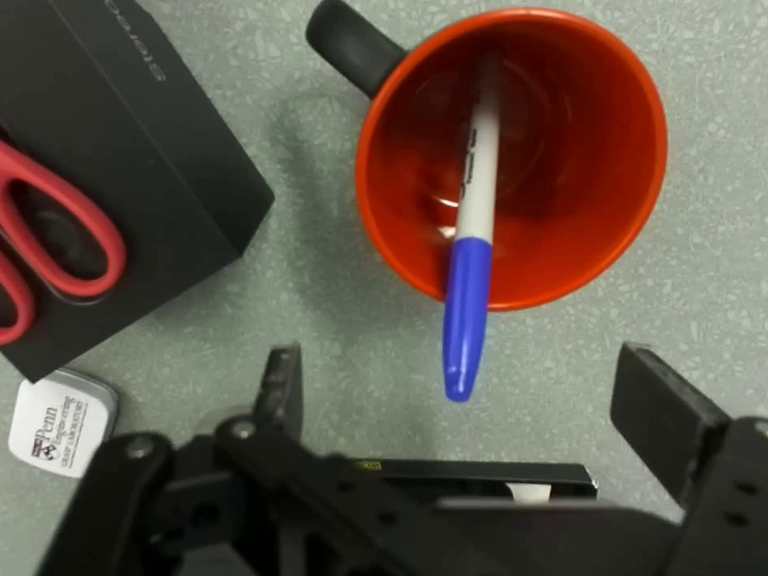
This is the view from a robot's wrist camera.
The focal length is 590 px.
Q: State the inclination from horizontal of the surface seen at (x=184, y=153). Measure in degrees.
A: 90
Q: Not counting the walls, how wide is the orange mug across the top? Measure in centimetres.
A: 8.2
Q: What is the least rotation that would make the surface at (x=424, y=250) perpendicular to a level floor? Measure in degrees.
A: 4
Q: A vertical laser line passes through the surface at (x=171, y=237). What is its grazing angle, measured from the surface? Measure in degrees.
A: 88
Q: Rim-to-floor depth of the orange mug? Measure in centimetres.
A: 7.5
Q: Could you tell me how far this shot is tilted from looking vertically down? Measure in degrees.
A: 23
